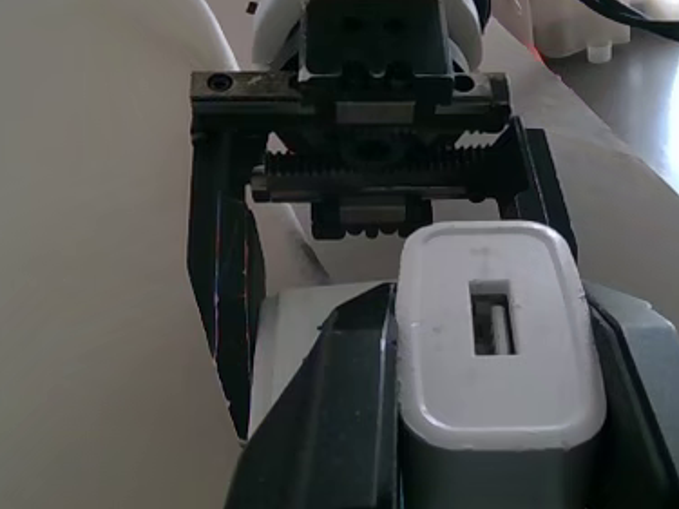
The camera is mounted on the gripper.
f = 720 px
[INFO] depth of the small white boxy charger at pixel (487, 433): 2.7 inches.
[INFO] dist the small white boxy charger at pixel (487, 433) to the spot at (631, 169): 7.4 inches.
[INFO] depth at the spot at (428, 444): 2.7 inches.
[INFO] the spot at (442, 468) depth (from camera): 2.8 inches.
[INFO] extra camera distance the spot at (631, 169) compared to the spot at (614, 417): 6.4 inches.
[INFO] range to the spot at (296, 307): 5.8 inches.
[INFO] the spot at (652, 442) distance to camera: 2.4 inches.
